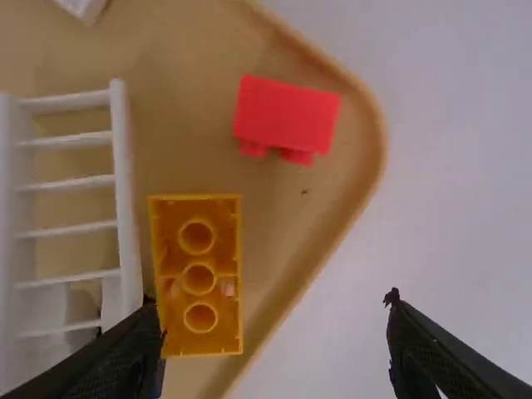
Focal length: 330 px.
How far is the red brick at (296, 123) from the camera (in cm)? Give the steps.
Real span ~ 3.2 cm
Edge pixels: (236, 113), (334, 130)
Span in the image = sqrt((334 - 236)**2 + (130 - 113)**2) = 99 px
Distance from the camera = focal length * real span / span in the image = 330 * 3.2 / 99 = 10.7 cm
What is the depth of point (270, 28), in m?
0.13
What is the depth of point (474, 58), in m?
0.14
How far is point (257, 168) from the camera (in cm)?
13.8
